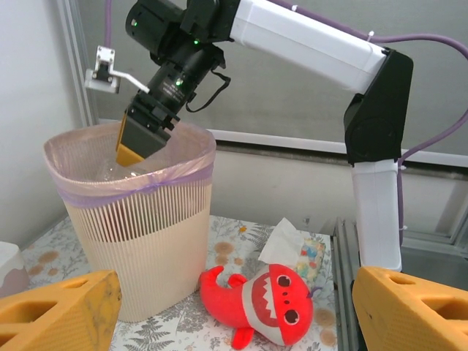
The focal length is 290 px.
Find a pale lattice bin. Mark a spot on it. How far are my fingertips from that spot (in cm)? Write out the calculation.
Where the fingertips would meet: pixel (236, 282), depth ≈ 9.3 cm
Pale lattice bin: pixel (140, 226), depth ≈ 41.5 cm
Ahead = object depth − fingertip depth = 41.5 − 9.3 = 32.2 cm
Right of the fingertips ≈ -13.2 cm
Down from the fingertips ≈ 3.8 cm
Total distance = √(ahead² + right² + down²) = √(32.2² + (-13.2)² + 3.8²) = 35.0 cm
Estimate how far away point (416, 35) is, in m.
0.410
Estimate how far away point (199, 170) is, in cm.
44.2
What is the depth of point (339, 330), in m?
0.513
